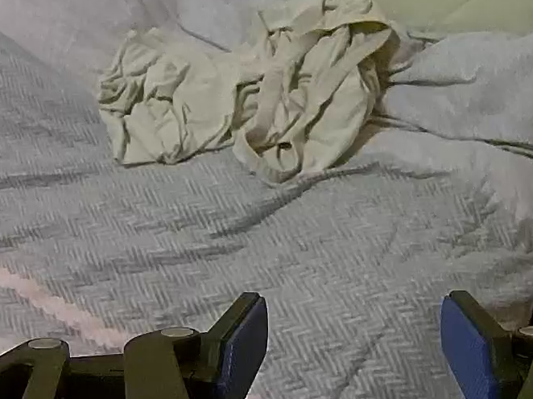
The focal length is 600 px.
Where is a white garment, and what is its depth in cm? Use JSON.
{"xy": [293, 95], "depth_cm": 73.7}
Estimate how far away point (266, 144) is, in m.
0.71
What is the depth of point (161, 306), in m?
0.56
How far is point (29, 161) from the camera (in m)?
0.69
